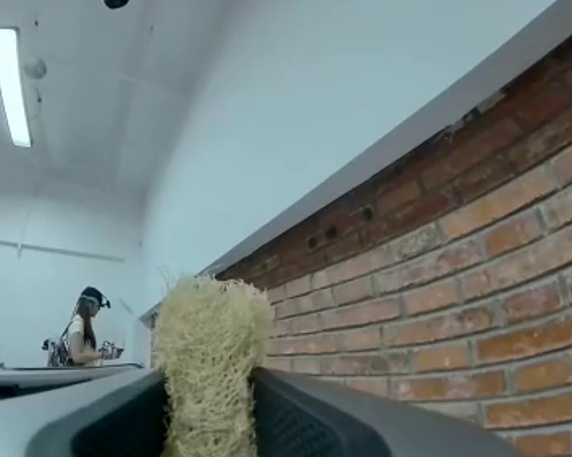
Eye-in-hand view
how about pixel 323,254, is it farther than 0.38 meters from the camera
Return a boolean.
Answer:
True
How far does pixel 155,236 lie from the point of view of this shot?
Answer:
Around 1.92 meters
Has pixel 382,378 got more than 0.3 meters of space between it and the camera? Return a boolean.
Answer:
True
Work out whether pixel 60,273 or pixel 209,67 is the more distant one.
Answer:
Pixel 60,273
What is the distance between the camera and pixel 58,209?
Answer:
Around 2.05 meters
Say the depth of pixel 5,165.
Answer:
Around 1.69 meters
